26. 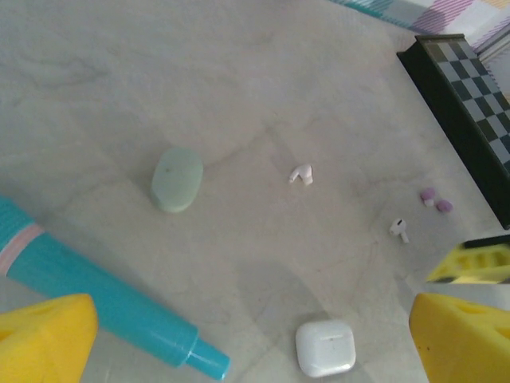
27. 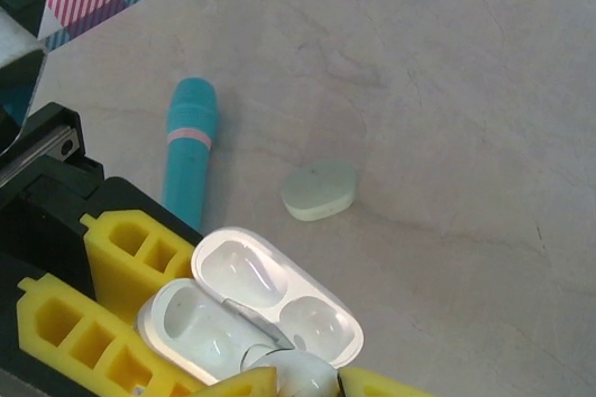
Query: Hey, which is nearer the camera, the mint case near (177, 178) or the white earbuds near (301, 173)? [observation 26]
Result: The mint case.
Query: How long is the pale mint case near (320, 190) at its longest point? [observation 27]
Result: 59 millimetres.
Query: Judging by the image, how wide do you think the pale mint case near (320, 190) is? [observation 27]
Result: 42 millimetres.
